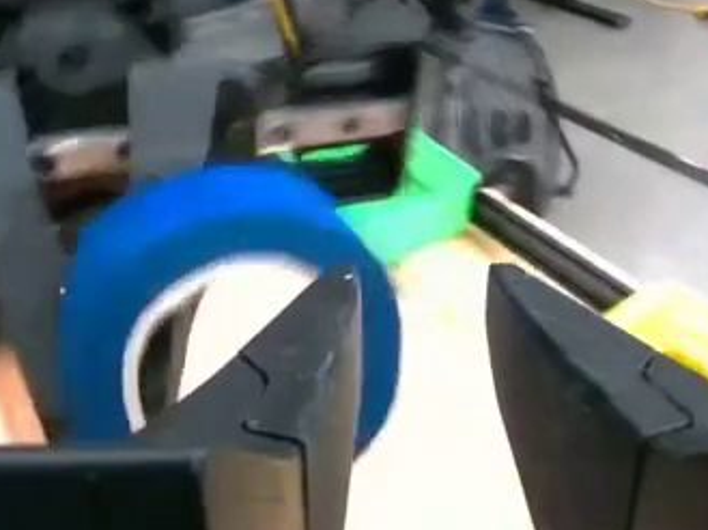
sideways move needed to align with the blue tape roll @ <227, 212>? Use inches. Best guess: 1.3 in left.
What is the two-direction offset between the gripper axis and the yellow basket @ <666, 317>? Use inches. It's 6.5 in right and 6.6 in down.
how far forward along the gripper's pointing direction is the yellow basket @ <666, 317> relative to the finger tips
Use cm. Close to 25.7 cm.
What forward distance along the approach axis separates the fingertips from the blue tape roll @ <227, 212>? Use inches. Approx. 0.4 in.
